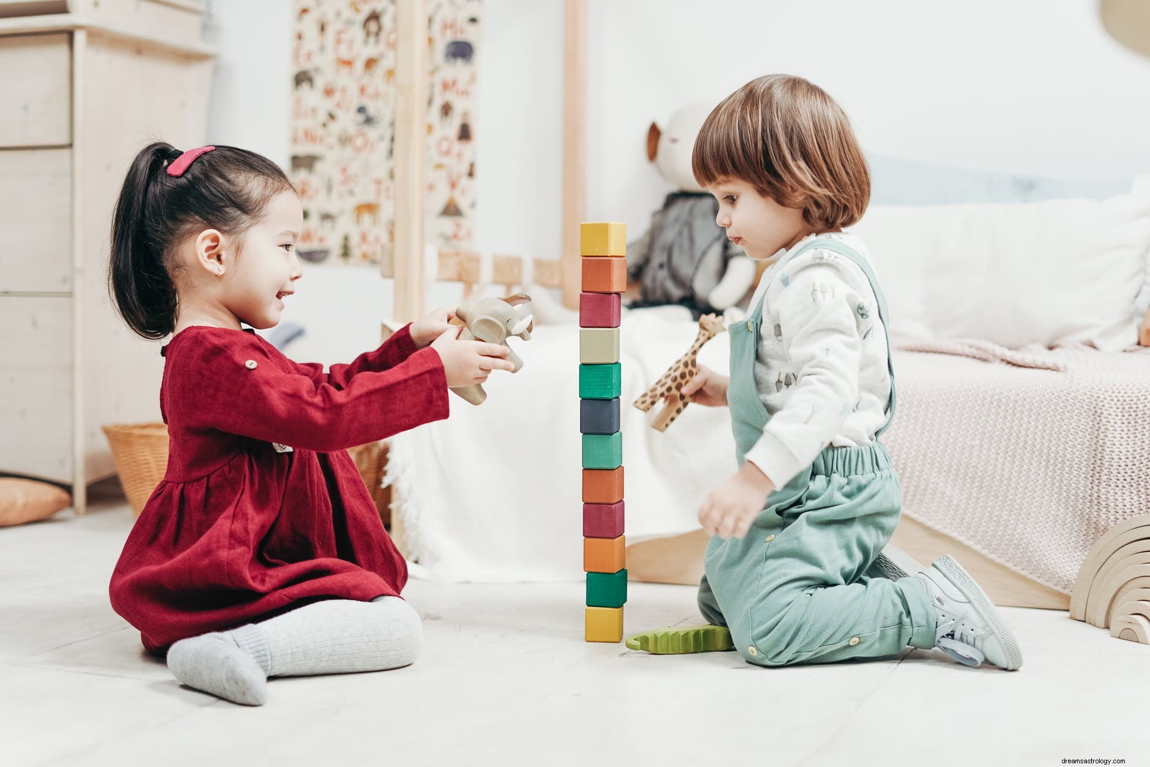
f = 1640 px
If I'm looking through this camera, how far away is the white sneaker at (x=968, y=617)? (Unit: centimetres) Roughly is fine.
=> That's 191 cm.
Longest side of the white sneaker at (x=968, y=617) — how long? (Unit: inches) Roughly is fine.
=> It comes to about 6 in.
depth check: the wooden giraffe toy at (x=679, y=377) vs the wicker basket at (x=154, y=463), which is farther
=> The wicker basket, by depth.
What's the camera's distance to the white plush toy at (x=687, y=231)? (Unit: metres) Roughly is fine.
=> Its depth is about 2.97 m.
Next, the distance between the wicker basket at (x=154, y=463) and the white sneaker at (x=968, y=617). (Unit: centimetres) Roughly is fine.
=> Somewhere around 143 cm.
